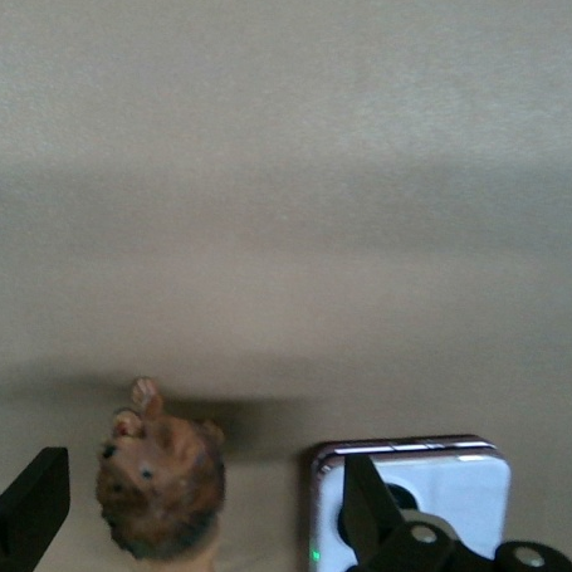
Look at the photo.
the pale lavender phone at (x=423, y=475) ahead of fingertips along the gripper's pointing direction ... 1.1 cm
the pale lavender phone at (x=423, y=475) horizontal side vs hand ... right
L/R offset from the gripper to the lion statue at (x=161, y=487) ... 1.3 cm left
